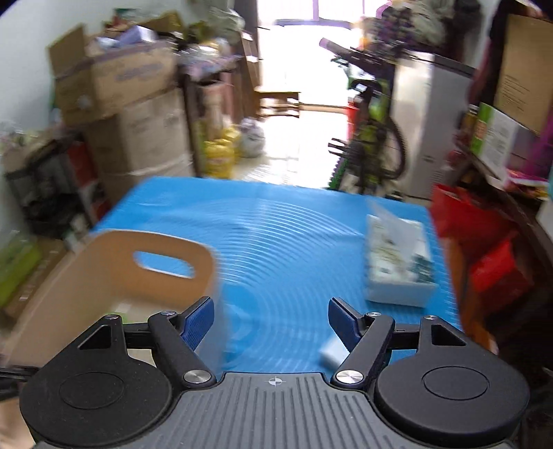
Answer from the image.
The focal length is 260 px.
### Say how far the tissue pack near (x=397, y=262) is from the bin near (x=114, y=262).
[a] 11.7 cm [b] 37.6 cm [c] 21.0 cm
[b] 37.6 cm

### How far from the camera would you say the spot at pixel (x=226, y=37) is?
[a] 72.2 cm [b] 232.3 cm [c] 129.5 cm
[c] 129.5 cm

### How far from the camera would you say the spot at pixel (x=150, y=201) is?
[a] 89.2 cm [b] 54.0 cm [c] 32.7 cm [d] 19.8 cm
[b] 54.0 cm

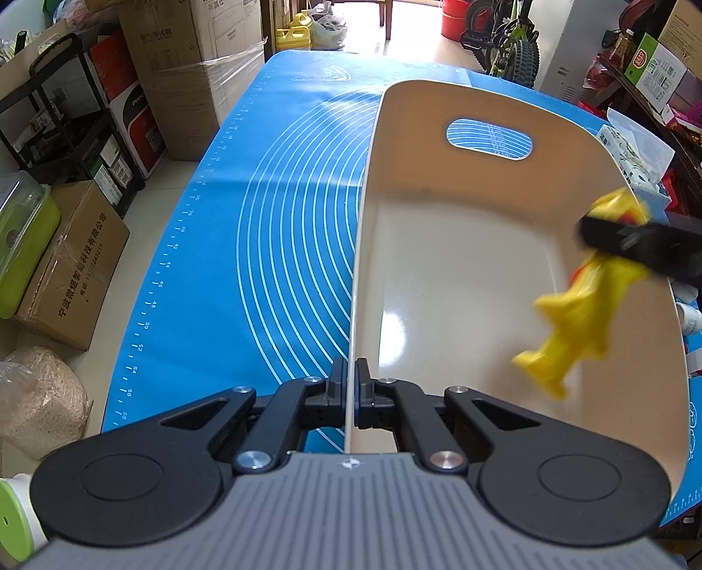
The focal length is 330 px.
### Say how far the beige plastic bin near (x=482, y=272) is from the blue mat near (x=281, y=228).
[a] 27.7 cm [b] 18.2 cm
[b] 18.2 cm

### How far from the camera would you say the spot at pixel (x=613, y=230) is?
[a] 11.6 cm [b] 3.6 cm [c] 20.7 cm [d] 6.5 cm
[a] 11.6 cm

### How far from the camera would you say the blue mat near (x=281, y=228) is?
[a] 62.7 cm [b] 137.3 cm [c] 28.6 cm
[c] 28.6 cm

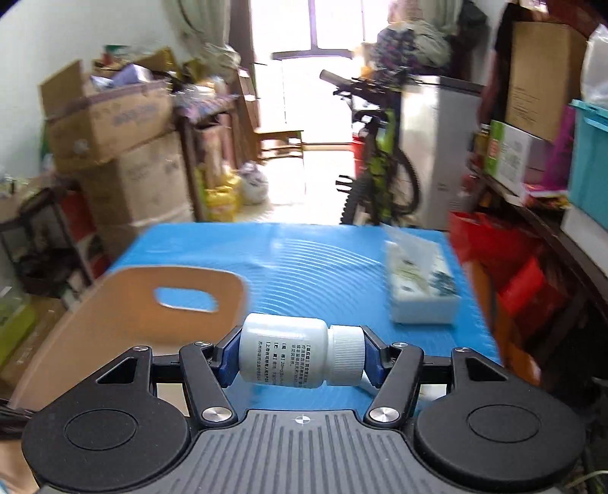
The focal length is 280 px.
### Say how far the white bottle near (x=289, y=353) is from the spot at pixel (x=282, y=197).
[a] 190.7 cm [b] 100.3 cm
[a] 190.7 cm

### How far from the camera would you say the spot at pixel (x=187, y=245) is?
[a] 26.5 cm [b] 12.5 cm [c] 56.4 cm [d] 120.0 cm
[c] 56.4 cm

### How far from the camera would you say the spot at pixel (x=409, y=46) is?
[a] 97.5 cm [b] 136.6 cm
[b] 136.6 cm

